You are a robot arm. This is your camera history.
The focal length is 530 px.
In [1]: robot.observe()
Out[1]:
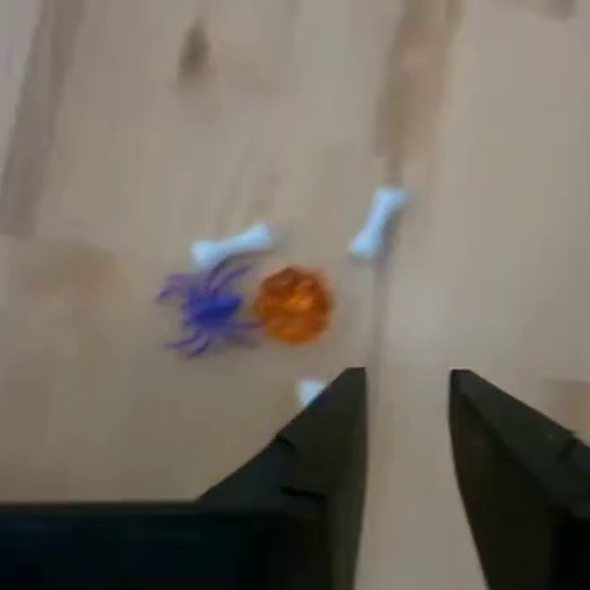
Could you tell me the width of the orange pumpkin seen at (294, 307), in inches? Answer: Approximately 0.9 in.
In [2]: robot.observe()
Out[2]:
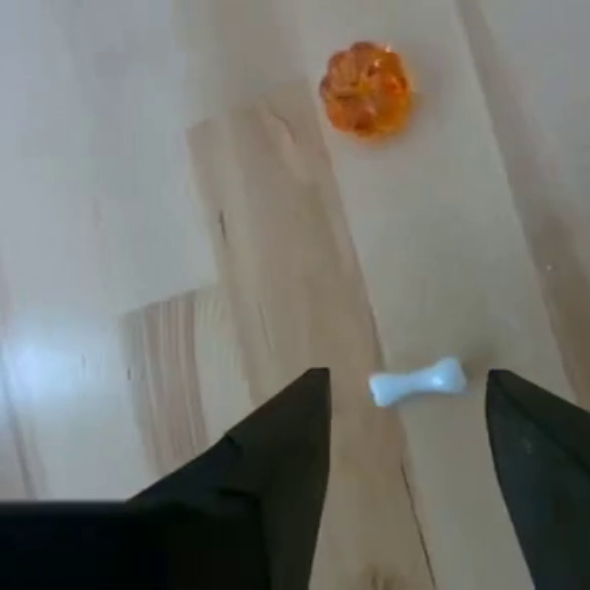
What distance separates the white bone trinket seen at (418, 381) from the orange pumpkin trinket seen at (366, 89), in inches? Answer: Approximately 3.0 in.
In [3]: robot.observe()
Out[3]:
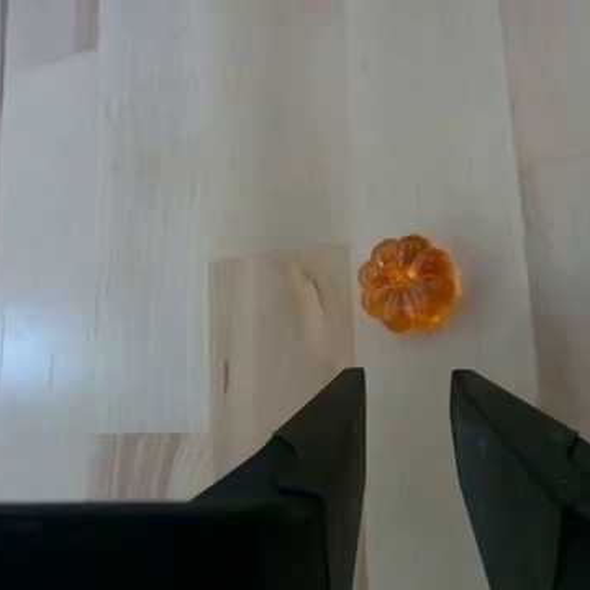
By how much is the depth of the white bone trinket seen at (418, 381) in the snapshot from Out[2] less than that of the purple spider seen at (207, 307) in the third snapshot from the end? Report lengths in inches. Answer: 0.9 in.
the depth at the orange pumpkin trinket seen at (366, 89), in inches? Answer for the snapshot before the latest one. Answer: Approximately 5.3 in.
